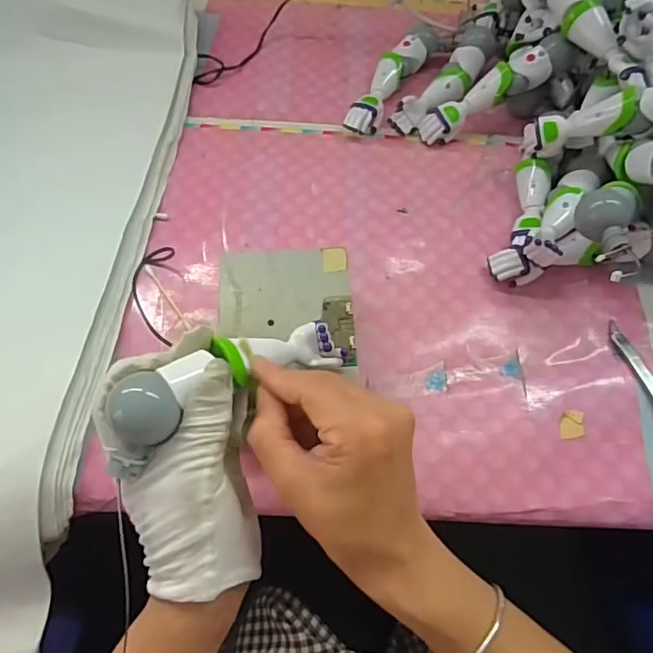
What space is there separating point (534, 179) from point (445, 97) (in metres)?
0.124

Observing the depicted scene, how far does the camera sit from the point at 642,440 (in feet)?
1.231

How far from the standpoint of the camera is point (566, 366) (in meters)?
0.399

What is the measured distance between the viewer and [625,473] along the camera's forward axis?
1.199 feet

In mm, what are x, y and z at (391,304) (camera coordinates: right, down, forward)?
(52, -18, 426)

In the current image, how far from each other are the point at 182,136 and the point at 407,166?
0.710ft

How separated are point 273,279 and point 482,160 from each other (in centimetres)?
24.9

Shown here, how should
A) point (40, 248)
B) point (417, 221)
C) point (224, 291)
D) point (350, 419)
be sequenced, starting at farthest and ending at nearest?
point (40, 248) → point (417, 221) → point (224, 291) → point (350, 419)

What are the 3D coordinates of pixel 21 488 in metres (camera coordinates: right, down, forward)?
(-0.199, 0.106, 0.347)

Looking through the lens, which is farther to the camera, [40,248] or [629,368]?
[40,248]

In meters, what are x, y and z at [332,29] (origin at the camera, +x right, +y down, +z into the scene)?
(0.006, -0.327, 0.586)

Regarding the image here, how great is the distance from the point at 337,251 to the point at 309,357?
0.317ft

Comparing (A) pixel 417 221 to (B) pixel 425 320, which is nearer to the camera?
(B) pixel 425 320

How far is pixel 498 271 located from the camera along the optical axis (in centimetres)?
42.3

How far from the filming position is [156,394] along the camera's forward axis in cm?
26.9

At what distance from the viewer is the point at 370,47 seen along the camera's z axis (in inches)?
22.31

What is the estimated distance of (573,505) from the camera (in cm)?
35.7

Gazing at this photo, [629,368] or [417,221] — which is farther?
[417,221]

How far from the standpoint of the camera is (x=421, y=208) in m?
0.469

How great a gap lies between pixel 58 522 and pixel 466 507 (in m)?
0.275

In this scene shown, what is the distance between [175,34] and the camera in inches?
21.21

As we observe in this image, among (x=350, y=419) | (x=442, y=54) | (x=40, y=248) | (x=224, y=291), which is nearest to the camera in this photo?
(x=350, y=419)

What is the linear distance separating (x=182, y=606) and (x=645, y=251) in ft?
1.344
